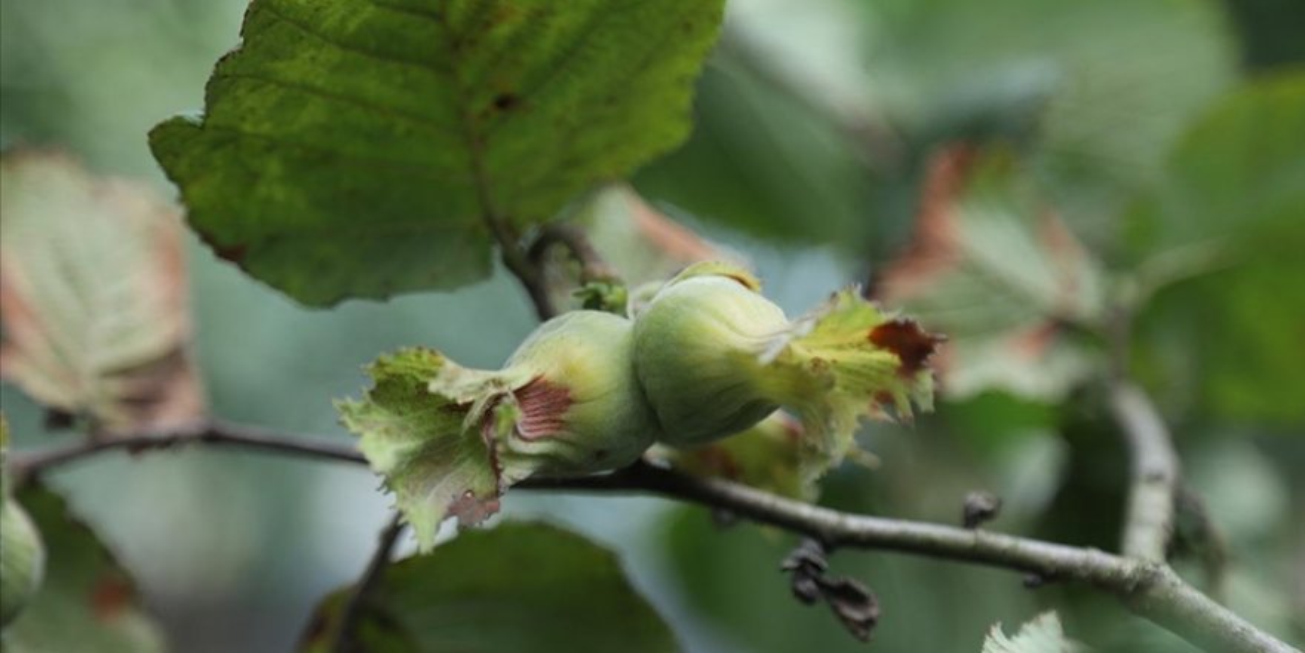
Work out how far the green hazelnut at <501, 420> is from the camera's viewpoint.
roughly 25.0 cm
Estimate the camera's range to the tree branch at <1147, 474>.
roughly 33.0 cm
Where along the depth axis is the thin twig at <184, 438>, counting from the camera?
roughly 33.0 cm
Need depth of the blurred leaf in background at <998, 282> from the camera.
roughly 41.8 cm
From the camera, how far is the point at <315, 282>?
roughly 30.0 cm
